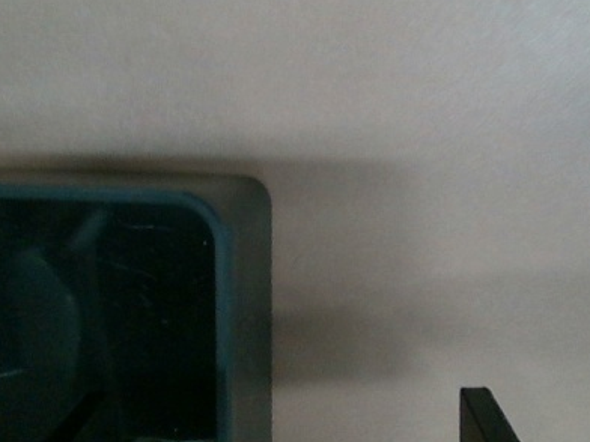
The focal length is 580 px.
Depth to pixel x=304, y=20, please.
Estimated at 226 millimetres.
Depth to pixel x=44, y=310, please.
Estimated at 250 millimetres.
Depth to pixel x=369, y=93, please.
Estimated at 229 millimetres.
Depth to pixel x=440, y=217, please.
Estimated at 234 millimetres.
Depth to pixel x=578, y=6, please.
Estimated at 210 millimetres.
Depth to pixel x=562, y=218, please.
Estimated at 227 millimetres.
